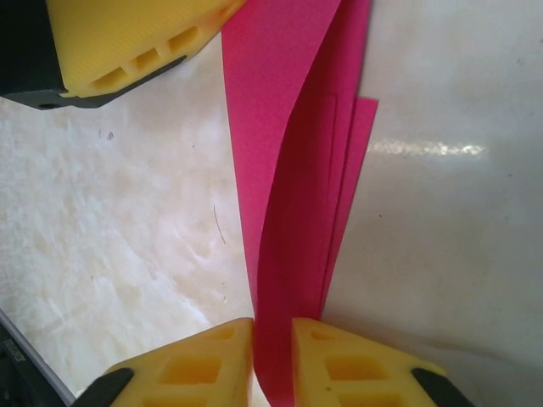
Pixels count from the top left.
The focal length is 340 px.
[request] At what distance from the camera does the paper located at 300,125 appear? Roughly is fine.
[reply] ~83 millimeters
[request] Operator question: is the thin scratch located at 214,205 to the gripper's left in this view? True or false?
[reply] True
[request] Gripper pointing at the paper located at 300,125 with under 20 millimeters of offset from its axis? True or false?
[reply] False
[request] My hand camera: how far up or down to the thin scratch located at 214,205 from my aim? Roughly is fine.
[reply] Up by 25 millimeters
